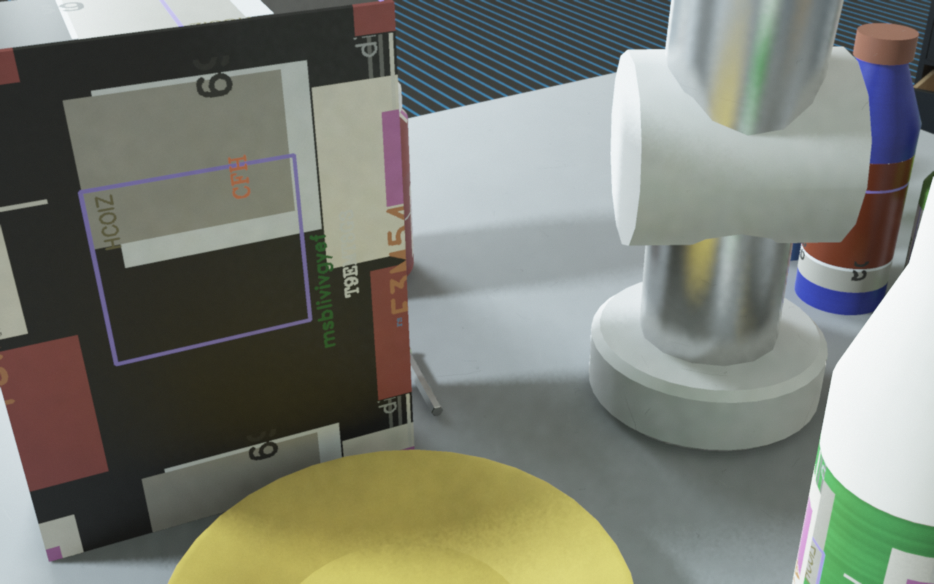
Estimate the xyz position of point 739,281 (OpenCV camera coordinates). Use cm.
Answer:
(12.3, -0.5, 48.4)

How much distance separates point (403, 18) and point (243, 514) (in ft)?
12.58

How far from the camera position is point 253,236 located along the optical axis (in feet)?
1.37

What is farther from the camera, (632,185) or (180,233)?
(632,185)

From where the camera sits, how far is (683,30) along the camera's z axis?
0.44m

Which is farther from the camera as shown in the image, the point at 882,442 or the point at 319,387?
the point at 319,387

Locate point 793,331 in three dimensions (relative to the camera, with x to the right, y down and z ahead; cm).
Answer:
(16.1, 2.0, 53.1)

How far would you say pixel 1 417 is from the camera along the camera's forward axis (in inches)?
21.11

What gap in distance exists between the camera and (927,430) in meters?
0.28

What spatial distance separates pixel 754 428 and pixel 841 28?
3.78m

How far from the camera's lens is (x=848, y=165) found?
1.465ft

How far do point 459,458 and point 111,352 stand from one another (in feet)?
0.50

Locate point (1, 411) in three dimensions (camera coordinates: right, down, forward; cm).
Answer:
(-23.4, 6.0, 54.0)

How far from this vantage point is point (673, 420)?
499 millimetres

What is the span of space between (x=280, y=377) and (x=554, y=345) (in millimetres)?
185

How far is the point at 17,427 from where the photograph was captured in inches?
16.27

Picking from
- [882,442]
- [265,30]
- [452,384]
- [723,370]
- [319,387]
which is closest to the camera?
[882,442]

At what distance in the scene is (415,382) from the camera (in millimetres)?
553

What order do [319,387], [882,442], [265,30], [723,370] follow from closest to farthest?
[882,442]
[265,30]
[319,387]
[723,370]

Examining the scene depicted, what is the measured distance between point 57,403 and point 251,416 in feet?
0.26

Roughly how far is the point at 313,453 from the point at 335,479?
0.071 feet

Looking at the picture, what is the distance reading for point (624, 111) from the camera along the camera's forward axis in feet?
1.60

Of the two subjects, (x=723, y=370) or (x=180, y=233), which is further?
(x=723, y=370)
